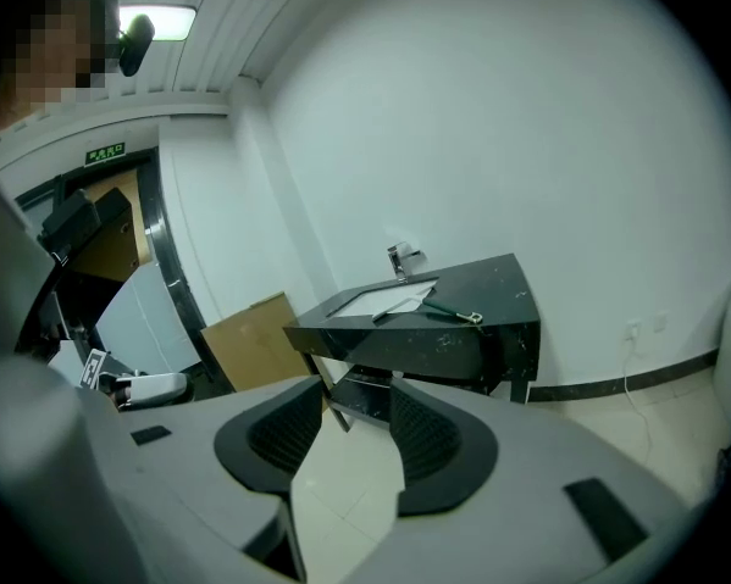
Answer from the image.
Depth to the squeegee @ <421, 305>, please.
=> 0.507 metres.
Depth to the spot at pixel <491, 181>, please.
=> 0.544 metres.
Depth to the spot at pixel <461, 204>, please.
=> 0.644 metres.
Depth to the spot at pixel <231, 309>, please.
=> 1.004 metres.
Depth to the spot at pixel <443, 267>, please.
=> 0.795 metres.
